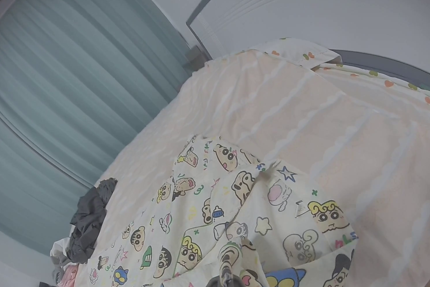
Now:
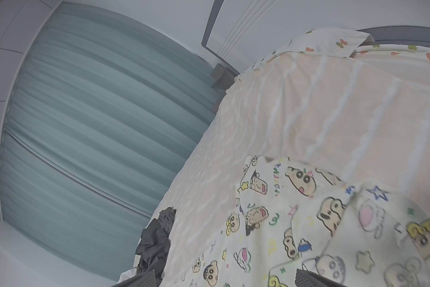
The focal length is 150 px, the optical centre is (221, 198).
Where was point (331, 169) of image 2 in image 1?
[255, 153]
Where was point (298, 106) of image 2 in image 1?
[245, 98]
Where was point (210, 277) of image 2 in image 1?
[137, 242]
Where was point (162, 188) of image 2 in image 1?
[109, 159]
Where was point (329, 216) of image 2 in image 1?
[240, 187]
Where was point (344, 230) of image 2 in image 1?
[251, 200]
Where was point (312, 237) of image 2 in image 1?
[225, 205]
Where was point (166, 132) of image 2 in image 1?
[125, 100]
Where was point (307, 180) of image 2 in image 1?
[230, 157]
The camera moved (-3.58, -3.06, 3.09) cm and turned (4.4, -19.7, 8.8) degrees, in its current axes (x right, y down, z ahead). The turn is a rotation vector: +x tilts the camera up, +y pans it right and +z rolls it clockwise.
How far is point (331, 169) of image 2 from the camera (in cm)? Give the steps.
In image 1: (255, 153)
Lens distortion: too large to triangulate
Depth: about 19.5 cm
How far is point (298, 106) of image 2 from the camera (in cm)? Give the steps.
In image 1: (245, 98)
Lens distortion: too large to triangulate
Depth: about 26.0 cm
